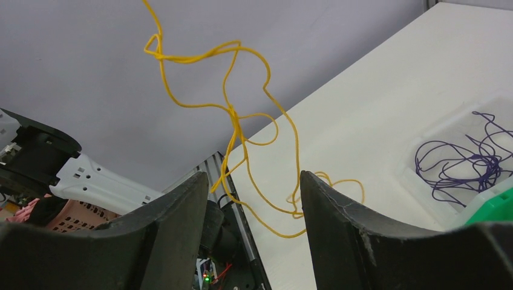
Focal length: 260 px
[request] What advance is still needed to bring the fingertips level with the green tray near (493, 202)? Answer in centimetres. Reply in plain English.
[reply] Projected onto the approach axis, the distance from the fingertips to the green tray near (493, 202) comes to 5.2 centimetres.
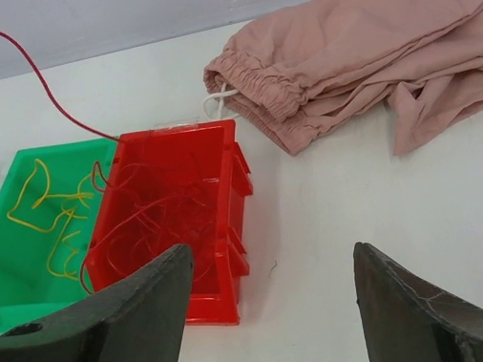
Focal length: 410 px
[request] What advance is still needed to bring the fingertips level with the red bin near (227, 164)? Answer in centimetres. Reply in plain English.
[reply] Projected onto the approach axis, the distance from the fingertips to the red bin near (227, 164) comes to 17.2 centimetres.
